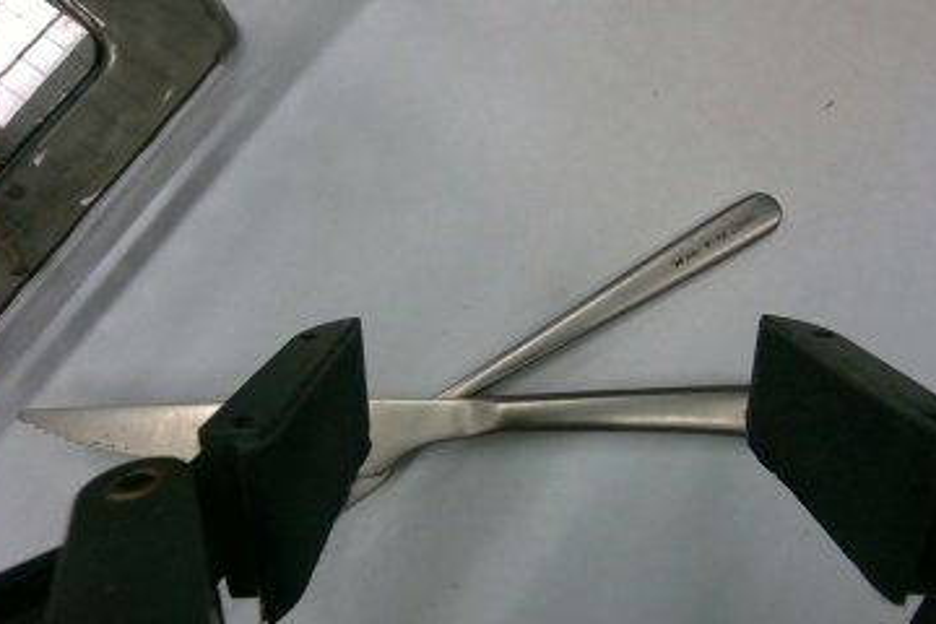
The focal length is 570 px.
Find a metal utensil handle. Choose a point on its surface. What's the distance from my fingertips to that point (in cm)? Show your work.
Where the fingertips would meet: at (565, 345), depth ≈ 11.2 cm
Metal utensil handle: at (747, 222), depth ≈ 16.8 cm
Forward = object depth − fingertip depth = 16.8 − 11.2 = 5.6 cm
Right of the fingertips ≈ 6.0 cm
Down from the fingertips ≈ -3.3 cm
Total distance = √(forward² + right² + down²) = √(5.6² + 6.0² + (-3.3)²) = 8.8 cm
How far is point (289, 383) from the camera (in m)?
0.07
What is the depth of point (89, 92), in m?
0.15
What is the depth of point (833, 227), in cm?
16.9
